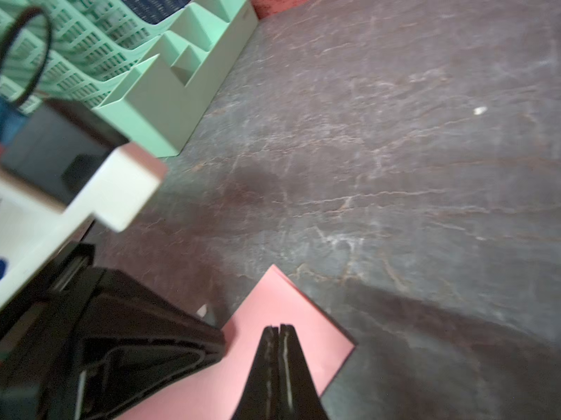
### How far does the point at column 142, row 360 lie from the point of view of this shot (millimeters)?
144 mm

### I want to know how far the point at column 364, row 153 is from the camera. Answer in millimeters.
190 mm

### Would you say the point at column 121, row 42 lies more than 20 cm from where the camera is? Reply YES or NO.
YES

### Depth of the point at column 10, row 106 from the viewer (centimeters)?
8.6 cm

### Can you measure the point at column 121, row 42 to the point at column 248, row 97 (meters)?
0.410 m

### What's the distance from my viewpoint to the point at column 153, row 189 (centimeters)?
9.8 cm

